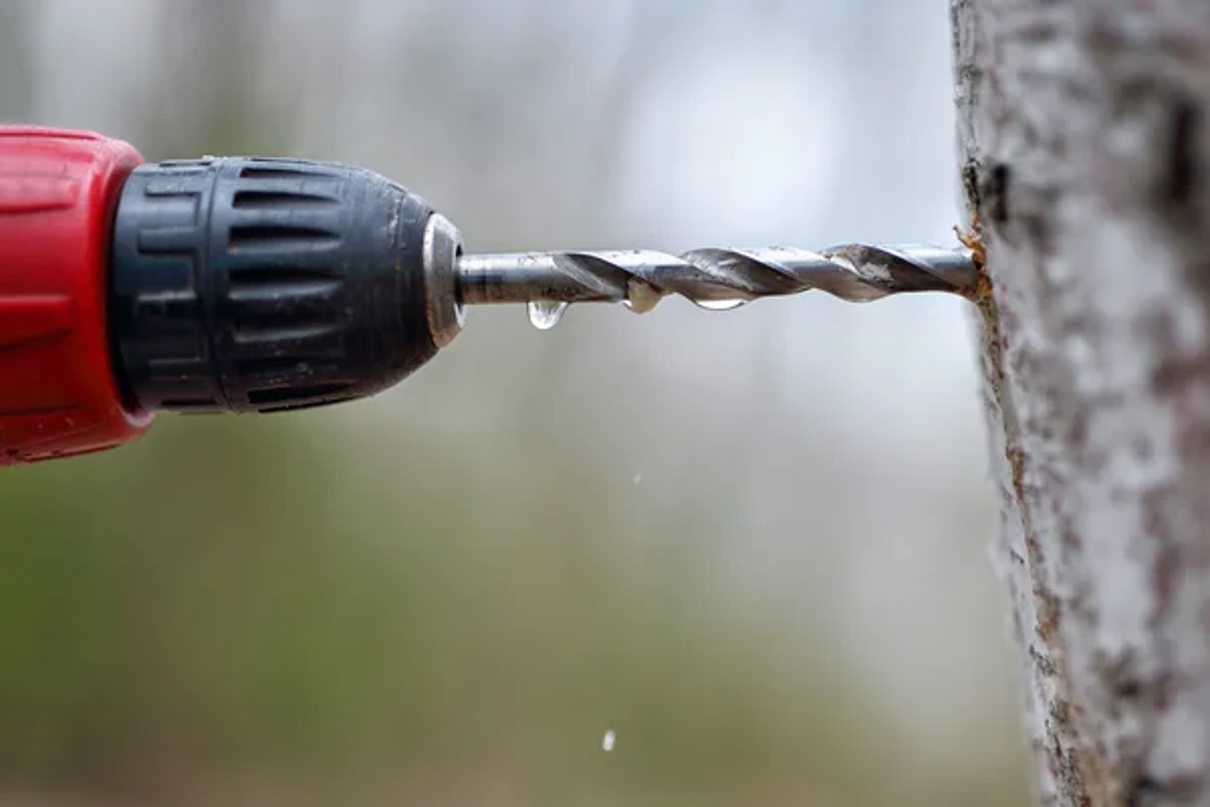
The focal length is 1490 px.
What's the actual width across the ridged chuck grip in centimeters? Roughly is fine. Roughly 4 cm
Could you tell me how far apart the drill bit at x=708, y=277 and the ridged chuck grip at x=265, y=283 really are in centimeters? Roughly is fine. Roughly 7 cm
